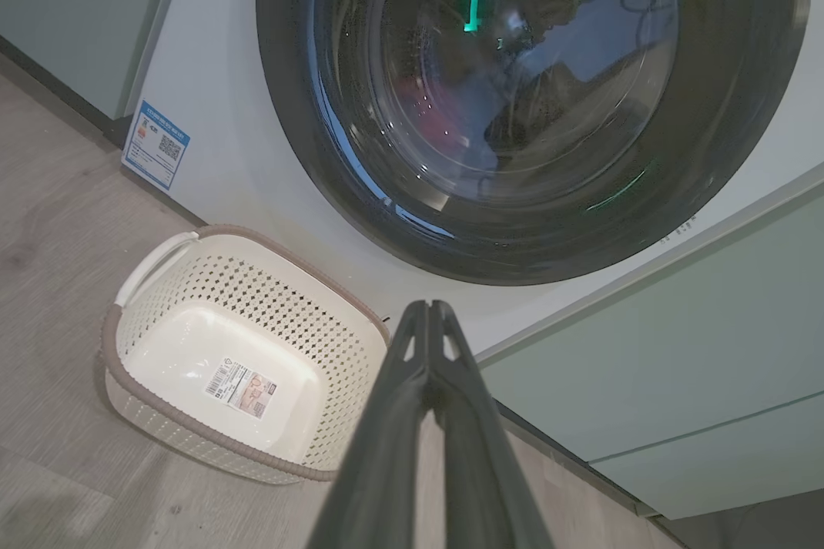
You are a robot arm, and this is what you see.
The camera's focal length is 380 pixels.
[request] Set the gripper width for the blue-and-white sticker at pixel <159, 141>: how wide is it (cm)?
[reply] approximately 7.9 cm
